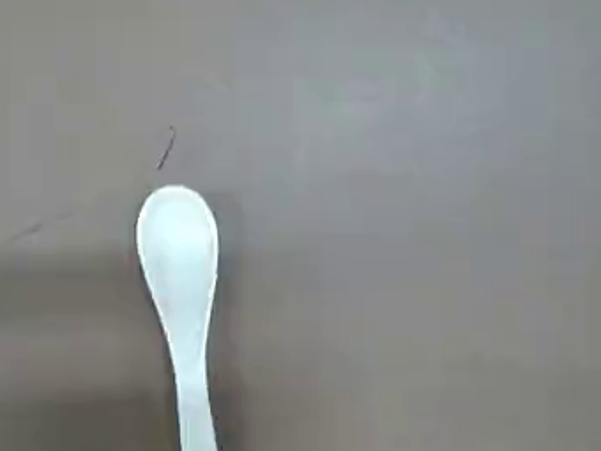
Give me the direct distance from the surface at x=23, y=292 to the surface at x=520, y=329. (in cm)
Answer:
23.0
Tell me the distance from the viewpoint to the surface at x=23, y=292. (in cm)
Answer:
30.5
what depth is the surface at x=585, y=269 at
(in cm)
Answer:
32.5
Using depth, how far is the surface at x=333, y=420 from the surface at x=237, y=411 in cm?
Answer:
4.5
